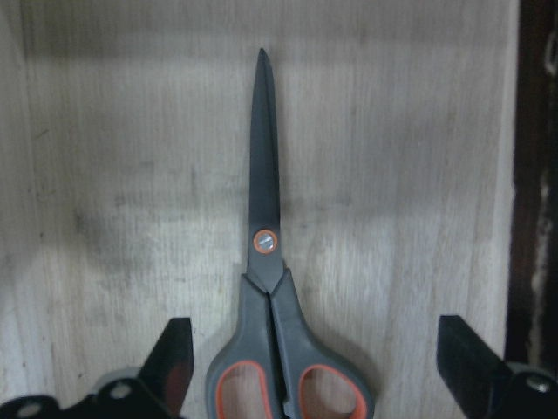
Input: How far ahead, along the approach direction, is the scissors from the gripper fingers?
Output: approx. 2.6 cm
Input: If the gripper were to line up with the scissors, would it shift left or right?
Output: left
